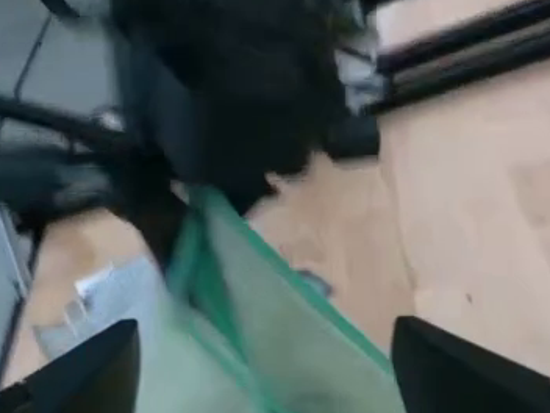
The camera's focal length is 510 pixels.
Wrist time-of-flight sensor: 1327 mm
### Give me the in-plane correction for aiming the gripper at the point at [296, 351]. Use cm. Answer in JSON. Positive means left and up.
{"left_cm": -2.4, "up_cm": -6.2}

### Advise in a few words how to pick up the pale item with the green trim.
Pinch its edge and lift gently.

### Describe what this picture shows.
A blurry view from a gripper shows a pale, green-edged item that looks like fabric, with dark objects and black bars behind it over a light wood-look surface.

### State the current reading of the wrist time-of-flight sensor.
The wrist time-of-flight sensor reads 1327 mm.

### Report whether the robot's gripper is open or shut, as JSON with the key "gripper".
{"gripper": "open"}

